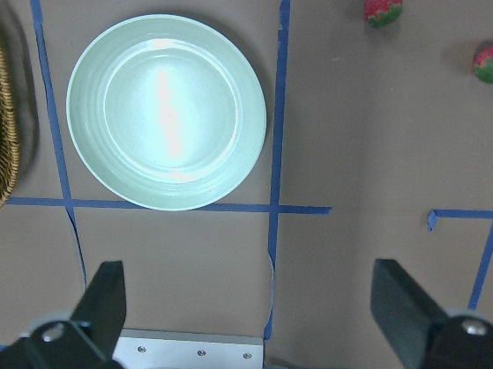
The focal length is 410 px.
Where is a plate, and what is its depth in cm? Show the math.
Location: (167, 107)
Edges: (94, 40), (238, 184)
Span in pixels = √((238 - 94)² + (184 - 40)²) = 204 px
Physical span ≈ 19.4 cm
Distance from the camera = focal length · physical span / span in pixels = 410 · 19.4 / 204 = 39.0 cm
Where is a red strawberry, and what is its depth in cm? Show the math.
Location: (384, 1)
Edges: (364, 4), (401, 8)
Span in pixels = √((401 - 364)² + (8 - 4)²) = 37 px
Physical span ≈ 3.0 cm
Distance from the camera = focal length · physical span / span in pixels = 410 · 3.0 / 37 = 33.2 cm
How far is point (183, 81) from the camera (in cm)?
40.2
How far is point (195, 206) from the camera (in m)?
0.434
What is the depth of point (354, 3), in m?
0.370
